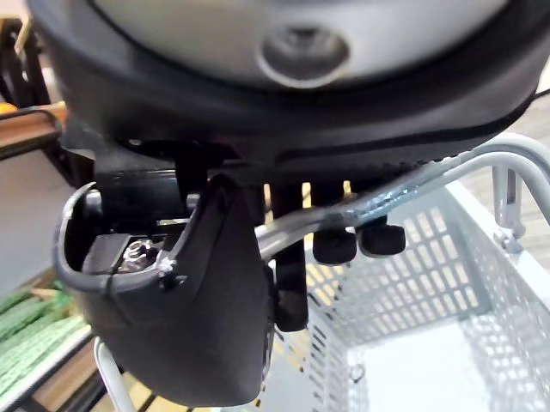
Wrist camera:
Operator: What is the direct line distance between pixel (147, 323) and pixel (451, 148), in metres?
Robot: ~0.076 metres.
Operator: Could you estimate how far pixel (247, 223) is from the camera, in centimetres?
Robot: ~7.4 centimetres.
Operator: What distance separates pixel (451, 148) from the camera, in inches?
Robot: ~2.4 inches.
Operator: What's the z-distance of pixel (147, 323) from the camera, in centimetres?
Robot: ~5.0 centimetres.
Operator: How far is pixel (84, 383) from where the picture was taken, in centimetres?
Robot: ~48.0 centimetres.
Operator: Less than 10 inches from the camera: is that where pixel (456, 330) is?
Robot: No.
